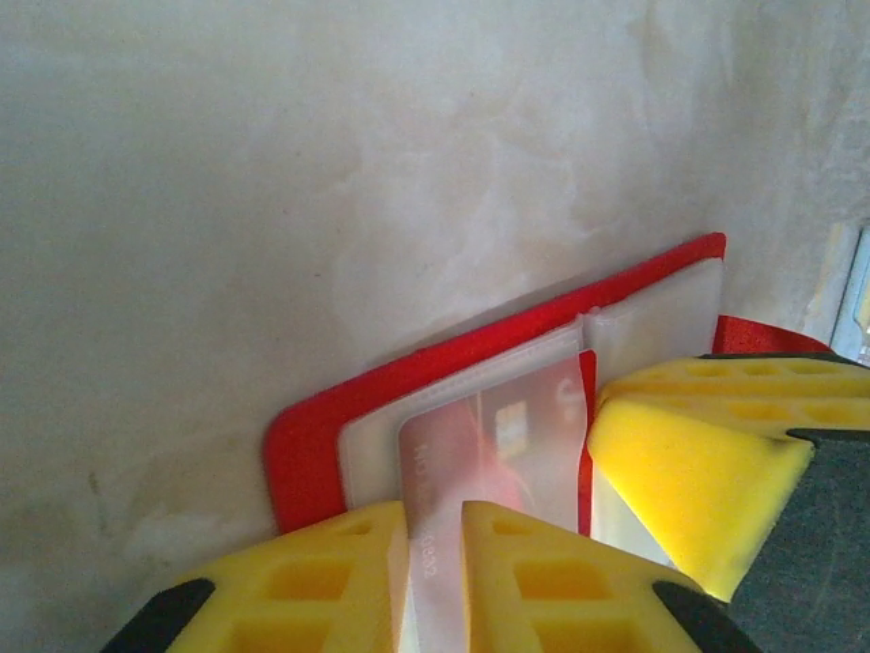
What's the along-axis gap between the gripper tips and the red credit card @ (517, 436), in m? roughly 0.019 m
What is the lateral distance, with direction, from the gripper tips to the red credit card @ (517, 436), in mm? right: 18 mm
